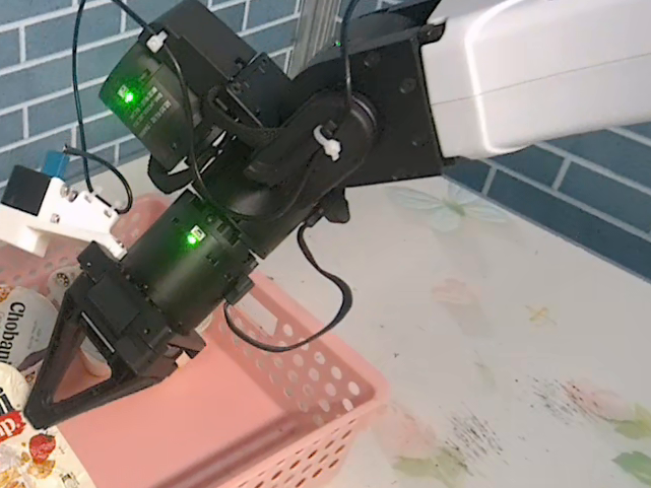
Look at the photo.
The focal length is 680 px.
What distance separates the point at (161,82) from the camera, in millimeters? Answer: 339
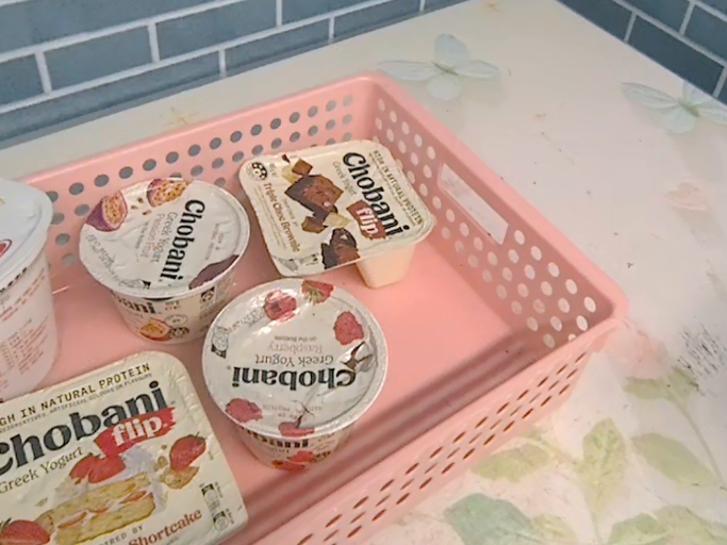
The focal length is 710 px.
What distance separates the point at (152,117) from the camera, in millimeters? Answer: 590
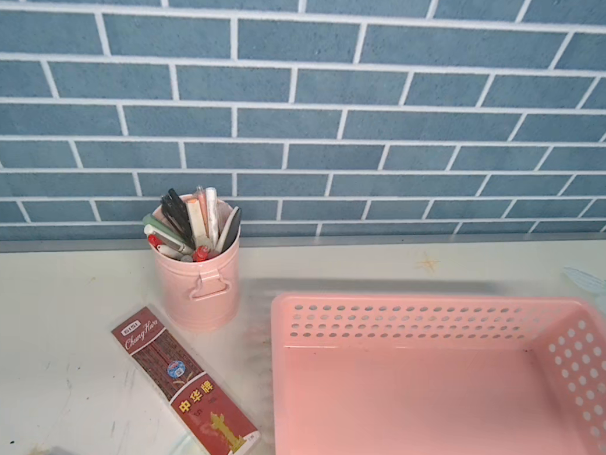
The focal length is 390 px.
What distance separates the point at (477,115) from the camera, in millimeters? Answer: 486
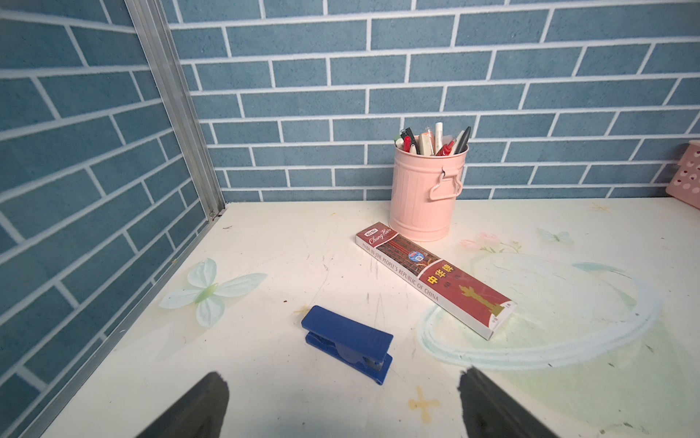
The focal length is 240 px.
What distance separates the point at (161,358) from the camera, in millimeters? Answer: 230
